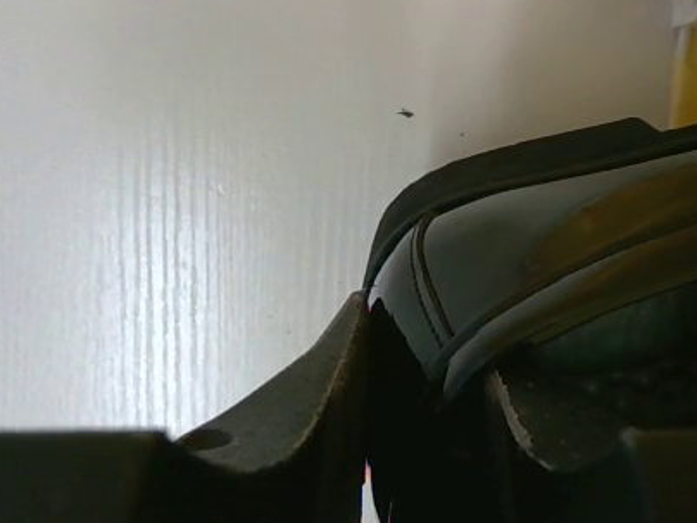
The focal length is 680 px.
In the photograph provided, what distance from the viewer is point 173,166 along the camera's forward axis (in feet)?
0.792

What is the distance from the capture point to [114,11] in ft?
0.759

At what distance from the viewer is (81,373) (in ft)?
0.848

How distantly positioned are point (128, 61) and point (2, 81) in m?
0.043

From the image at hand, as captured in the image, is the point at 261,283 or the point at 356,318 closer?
the point at 356,318

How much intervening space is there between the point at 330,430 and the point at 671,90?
0.660 feet

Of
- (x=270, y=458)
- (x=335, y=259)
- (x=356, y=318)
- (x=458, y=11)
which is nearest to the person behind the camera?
(x=270, y=458)

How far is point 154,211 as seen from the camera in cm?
24.5

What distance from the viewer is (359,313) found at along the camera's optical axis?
0.131m

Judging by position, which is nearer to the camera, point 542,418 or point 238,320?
point 542,418

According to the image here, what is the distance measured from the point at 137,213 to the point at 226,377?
67 mm

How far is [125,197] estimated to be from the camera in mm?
244

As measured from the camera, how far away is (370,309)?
0.138 meters

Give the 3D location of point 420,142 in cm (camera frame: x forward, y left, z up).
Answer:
(23.5, -2.5, 4.2)

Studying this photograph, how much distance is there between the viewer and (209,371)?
25.6 centimetres

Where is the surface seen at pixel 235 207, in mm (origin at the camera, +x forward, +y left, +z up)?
(243, 39, 19)

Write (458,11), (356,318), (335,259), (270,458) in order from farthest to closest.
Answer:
(335,259)
(458,11)
(356,318)
(270,458)

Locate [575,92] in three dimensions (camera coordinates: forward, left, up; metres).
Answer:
(0.229, -0.081, 0.060)

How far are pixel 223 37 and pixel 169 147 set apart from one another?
0.042 metres

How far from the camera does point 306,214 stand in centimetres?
24.3

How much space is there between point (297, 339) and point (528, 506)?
190 mm

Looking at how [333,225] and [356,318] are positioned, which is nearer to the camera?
[356,318]

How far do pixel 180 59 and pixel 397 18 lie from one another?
2.99 inches
